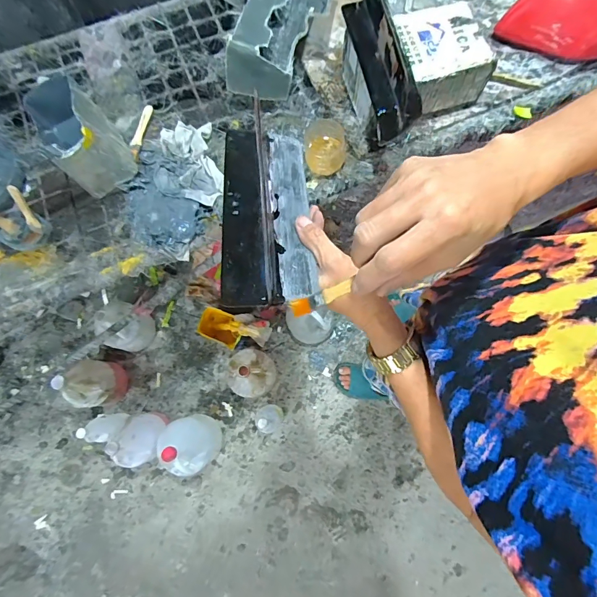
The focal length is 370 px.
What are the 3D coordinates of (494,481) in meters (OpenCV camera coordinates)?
(0.122, 0.114, 0.233)

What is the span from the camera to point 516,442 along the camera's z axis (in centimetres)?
22.6

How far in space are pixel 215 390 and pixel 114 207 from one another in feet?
2.65

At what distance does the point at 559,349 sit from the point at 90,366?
1.30 meters

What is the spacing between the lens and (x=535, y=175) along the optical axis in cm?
26.4

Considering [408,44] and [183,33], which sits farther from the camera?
[183,33]

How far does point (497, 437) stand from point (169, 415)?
1.31 meters

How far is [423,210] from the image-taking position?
0.24m

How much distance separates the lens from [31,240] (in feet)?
2.40

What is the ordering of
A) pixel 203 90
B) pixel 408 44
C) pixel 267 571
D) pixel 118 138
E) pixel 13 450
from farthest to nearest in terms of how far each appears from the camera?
pixel 13 450 → pixel 267 571 → pixel 203 90 → pixel 118 138 → pixel 408 44

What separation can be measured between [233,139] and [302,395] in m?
1.05

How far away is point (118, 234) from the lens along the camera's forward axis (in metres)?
0.73

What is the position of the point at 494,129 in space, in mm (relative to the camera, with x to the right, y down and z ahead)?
(395, -341, 754)

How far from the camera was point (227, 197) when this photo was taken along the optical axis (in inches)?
15.80

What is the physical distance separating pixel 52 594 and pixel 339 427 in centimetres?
107.2

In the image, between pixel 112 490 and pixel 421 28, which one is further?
pixel 112 490

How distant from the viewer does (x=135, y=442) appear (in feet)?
3.67

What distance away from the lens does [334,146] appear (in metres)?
0.74

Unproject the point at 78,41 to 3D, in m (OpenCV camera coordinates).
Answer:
(-0.498, -0.582, 0.849)

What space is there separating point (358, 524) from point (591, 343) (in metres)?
1.26

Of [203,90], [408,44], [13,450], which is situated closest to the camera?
[408,44]

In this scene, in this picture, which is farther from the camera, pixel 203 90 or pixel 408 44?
pixel 203 90

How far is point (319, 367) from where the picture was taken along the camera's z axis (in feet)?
4.50
